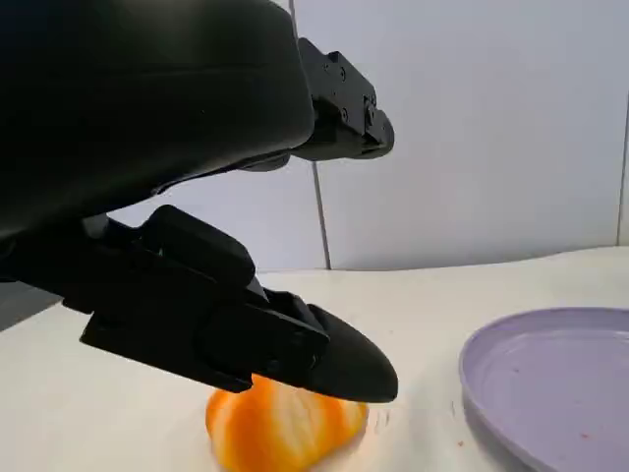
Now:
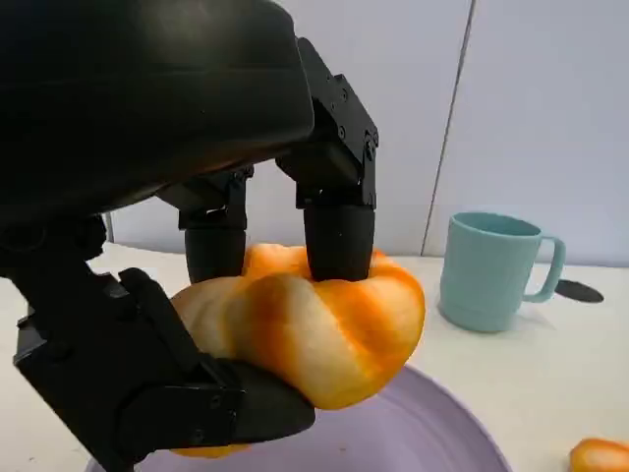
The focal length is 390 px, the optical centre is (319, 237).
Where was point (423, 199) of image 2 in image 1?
[611, 189]
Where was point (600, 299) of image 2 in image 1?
out of view
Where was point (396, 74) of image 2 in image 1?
[567, 81]
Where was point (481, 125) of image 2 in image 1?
out of view
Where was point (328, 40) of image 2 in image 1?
[499, 69]
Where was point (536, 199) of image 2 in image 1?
out of view
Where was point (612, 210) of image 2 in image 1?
out of view
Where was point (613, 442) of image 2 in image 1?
out of view
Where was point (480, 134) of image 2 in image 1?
out of view
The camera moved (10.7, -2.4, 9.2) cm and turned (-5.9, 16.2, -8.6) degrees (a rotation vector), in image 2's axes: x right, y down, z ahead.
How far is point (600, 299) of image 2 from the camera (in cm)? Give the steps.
Same point in image 1: out of view, so can't triangulate
Depth by eye ≈ 46.4 cm
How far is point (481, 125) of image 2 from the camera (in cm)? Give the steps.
Same point in image 1: out of view, so can't triangulate
Depth by eye ≈ 45.6 cm
